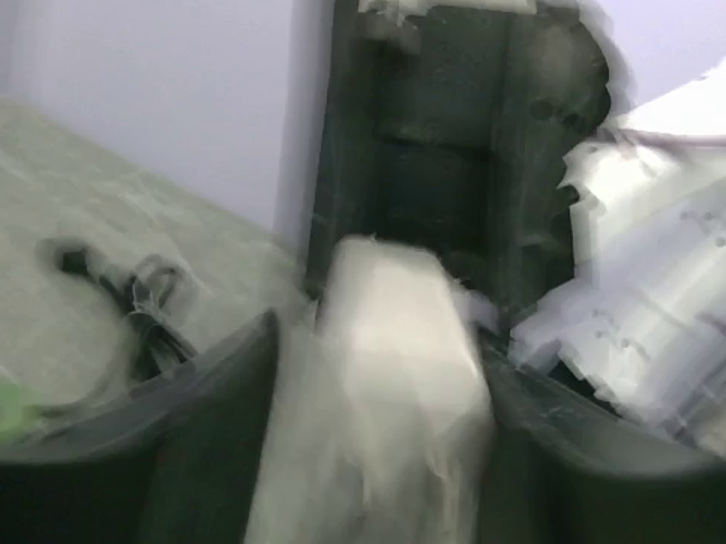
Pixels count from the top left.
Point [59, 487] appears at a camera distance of 6.2 centimetres.
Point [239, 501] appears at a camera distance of 11.7 centimetres.
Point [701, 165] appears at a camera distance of 32.6 centimetres.
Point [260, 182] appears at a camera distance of 78.6 centimetres.
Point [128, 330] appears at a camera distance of 52.3 centimetres.
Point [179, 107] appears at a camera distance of 77.4 centimetres.
